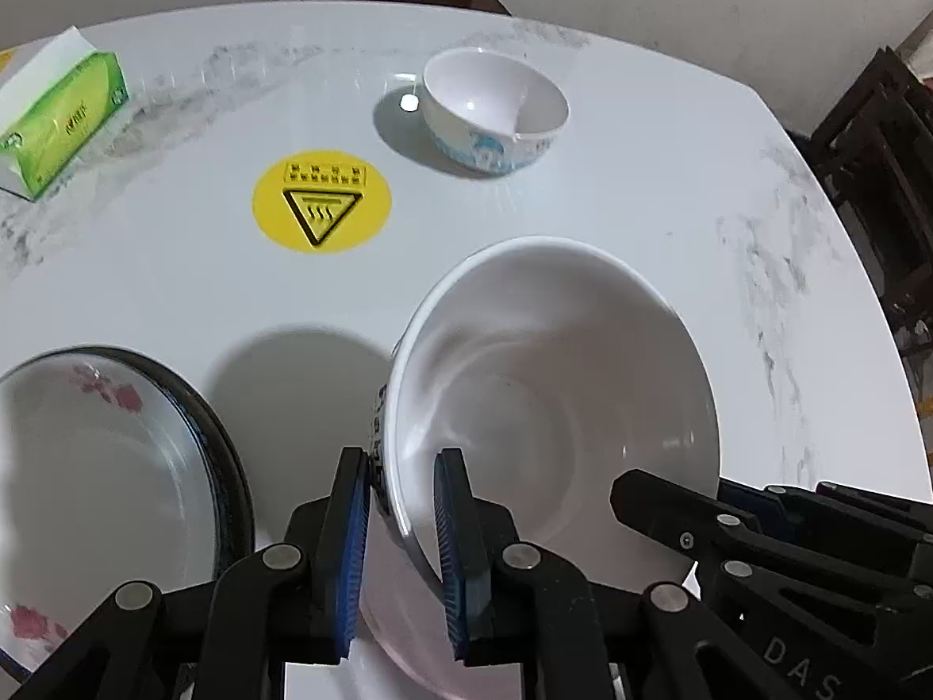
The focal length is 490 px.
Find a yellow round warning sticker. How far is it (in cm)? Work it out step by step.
Position in the image: (320, 201)
Edges: (252, 201), (390, 201)
Span in the image = 390 − 252 = 138 px
True span ≈ 9.9 cm
Distance from the camera = focal length × true span / span in the image = 490 × 9.9 / 138 = 35.2 cm
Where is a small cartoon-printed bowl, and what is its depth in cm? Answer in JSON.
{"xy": [492, 112], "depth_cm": 38.9}
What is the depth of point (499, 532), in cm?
8.8
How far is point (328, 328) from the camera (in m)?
0.291
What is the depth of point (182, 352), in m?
0.270
